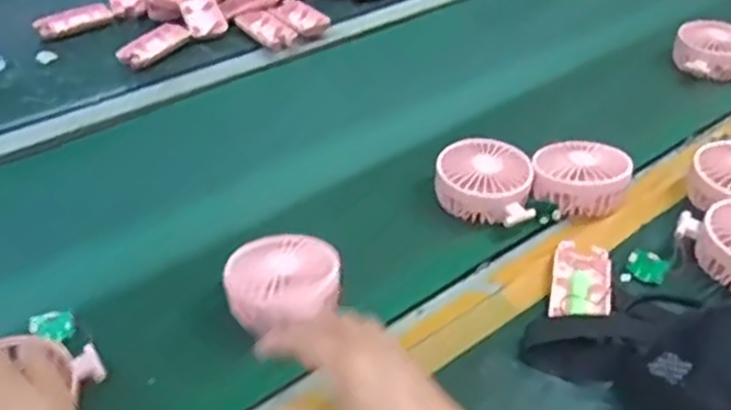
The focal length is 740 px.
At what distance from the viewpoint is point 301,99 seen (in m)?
0.902

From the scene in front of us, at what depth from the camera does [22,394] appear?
403 mm

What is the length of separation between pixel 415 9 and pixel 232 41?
10.23 inches

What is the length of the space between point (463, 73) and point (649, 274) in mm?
489

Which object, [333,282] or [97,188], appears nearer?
[333,282]

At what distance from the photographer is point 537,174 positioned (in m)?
0.670

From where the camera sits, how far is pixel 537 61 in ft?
3.573

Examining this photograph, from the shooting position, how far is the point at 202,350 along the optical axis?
540mm

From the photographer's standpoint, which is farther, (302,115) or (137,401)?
(302,115)

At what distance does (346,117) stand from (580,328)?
45.9 cm

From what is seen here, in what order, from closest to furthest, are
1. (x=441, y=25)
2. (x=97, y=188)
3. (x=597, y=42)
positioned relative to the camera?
(x=97, y=188)
(x=441, y=25)
(x=597, y=42)

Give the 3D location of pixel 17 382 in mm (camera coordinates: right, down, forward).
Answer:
(-195, 99, 410)

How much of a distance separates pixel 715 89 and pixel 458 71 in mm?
322

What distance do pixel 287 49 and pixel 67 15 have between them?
0.290m

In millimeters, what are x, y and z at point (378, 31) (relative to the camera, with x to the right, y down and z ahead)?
(16, -226, 964)

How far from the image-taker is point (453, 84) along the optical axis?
1020 mm

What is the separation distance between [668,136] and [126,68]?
25.86 inches

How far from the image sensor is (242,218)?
867mm

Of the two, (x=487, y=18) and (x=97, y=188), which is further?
(x=487, y=18)

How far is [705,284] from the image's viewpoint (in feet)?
2.027

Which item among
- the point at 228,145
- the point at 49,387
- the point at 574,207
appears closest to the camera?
the point at 49,387

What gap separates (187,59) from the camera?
881 mm

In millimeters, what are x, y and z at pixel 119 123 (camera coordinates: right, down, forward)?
(-265, -88, 790)
